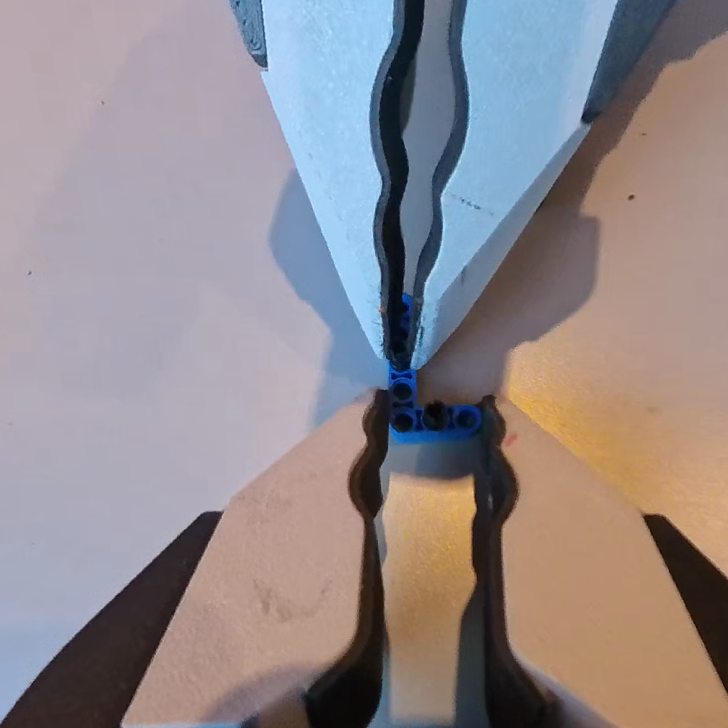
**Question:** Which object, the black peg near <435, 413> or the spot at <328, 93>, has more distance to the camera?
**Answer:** Comparing the spot at <328, 93> and the black peg near <435, 413>, the more distant object is the black peg near <435, 413>.

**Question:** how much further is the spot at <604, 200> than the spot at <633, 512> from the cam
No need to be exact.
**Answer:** The front-to-back separation from the spot at <633, 512> back to the spot at <604, 200> is 86 millimeters.

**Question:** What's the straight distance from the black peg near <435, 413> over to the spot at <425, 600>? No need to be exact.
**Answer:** The vector from the black peg near <435, 413> to the spot at <425, 600> has a length of 47 millimeters.

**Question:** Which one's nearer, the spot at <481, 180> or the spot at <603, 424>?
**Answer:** In the comparison between the spot at <481, 180> and the spot at <603, 424>, the closer to the camera is the spot at <481, 180>.

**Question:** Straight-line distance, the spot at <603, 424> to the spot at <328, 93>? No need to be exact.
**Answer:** The 3D distance between the spot at <603, 424> and the spot at <328, 93> comes to 99 millimeters.

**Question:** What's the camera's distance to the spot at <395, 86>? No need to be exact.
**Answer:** The camera is separated from the spot at <395, 86> by 124 millimeters.

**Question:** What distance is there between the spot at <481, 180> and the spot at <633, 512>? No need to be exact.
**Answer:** The real-world distance between the spot at <481, 180> and the spot at <633, 512> is approximately 68 millimeters.

